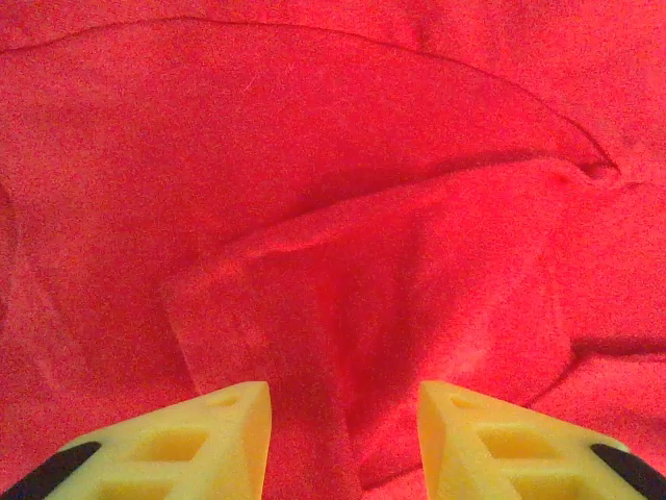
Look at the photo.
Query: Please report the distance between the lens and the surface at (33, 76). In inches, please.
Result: Roughly 4.4 in
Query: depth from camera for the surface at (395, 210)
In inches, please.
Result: Roughly 5.3 in
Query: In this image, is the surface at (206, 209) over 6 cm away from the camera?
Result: Yes
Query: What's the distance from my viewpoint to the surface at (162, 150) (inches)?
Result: Roughly 4.7 in
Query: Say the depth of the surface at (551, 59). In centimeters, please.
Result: Roughly 13.9 cm
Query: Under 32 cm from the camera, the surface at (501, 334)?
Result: Yes
